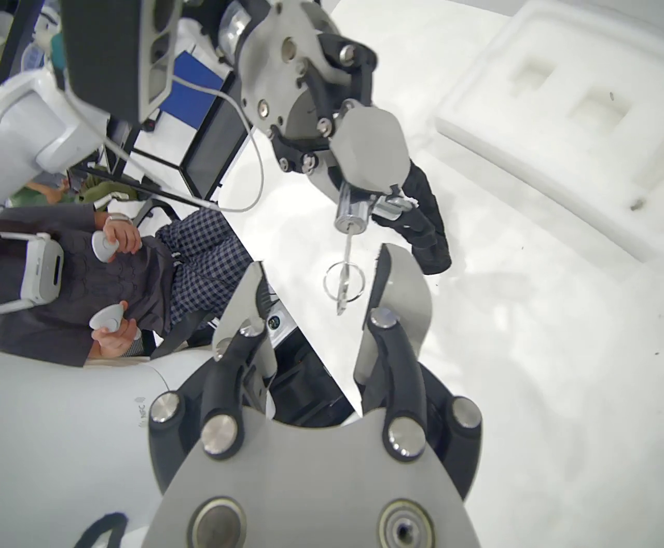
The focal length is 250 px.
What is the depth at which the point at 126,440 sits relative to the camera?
273mm

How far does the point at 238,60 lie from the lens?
0.148 m

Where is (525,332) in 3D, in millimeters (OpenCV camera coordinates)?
(250, 83, 283)

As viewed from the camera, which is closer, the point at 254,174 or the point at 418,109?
the point at 418,109

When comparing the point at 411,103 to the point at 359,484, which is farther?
the point at 411,103

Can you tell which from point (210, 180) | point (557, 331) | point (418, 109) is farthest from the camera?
point (210, 180)

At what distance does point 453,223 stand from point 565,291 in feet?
0.504

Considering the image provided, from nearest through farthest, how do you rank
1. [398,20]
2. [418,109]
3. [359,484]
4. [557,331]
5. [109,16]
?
[359,484] < [109,16] < [557,331] < [418,109] < [398,20]

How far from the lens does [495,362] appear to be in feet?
0.972

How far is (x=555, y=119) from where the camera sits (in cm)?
26.0

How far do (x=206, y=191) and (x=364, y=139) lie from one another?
44.48 inches

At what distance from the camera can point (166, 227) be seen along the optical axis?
855 mm

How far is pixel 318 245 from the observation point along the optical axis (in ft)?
1.540

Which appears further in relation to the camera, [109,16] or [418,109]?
[418,109]

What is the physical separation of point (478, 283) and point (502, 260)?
0.041 m

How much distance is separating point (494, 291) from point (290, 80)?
0.326m

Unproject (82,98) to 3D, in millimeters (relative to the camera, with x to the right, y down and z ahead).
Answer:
(-97, -69, 95)

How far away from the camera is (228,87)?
1133 millimetres

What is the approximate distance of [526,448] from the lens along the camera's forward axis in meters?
0.266

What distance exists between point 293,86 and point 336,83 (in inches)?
1.03

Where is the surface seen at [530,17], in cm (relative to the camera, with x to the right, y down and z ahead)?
(27.5, -31.7, 27.1)

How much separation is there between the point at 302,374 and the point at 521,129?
0.813 metres

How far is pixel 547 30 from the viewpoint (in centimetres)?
26.4
